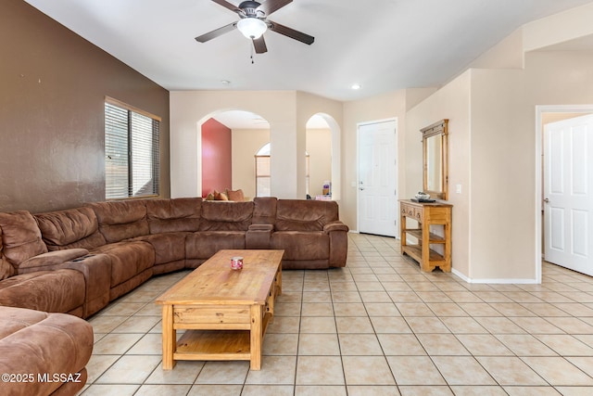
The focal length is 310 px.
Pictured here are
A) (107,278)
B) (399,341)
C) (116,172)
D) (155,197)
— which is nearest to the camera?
(399,341)

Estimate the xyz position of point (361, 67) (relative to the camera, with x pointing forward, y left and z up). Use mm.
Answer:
(4691, -999, 1998)

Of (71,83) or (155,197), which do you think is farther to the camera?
(155,197)

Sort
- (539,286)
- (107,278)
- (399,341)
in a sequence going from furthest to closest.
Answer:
1. (539,286)
2. (107,278)
3. (399,341)

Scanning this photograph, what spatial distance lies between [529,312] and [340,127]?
5003mm

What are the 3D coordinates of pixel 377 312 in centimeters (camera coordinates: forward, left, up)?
(276, -73, -103)

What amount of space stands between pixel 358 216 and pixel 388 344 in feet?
15.4

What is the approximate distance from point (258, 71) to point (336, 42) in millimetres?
1438

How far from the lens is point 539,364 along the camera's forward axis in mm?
1970

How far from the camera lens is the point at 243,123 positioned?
905 cm

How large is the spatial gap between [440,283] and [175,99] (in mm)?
5351

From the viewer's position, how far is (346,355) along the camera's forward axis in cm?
208

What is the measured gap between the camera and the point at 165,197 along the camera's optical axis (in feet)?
18.7

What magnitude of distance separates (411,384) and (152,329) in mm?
1960

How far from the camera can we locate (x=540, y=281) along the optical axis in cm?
350

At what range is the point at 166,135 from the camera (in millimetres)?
5691

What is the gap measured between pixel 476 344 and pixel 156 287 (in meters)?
3.19

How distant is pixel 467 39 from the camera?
149 inches

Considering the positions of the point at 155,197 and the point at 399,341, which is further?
the point at 155,197

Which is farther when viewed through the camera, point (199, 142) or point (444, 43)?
point (199, 142)

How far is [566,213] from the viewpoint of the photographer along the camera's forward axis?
406 centimetres

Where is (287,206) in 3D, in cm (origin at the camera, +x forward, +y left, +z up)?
(471, 14, -13)

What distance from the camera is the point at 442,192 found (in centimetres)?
424
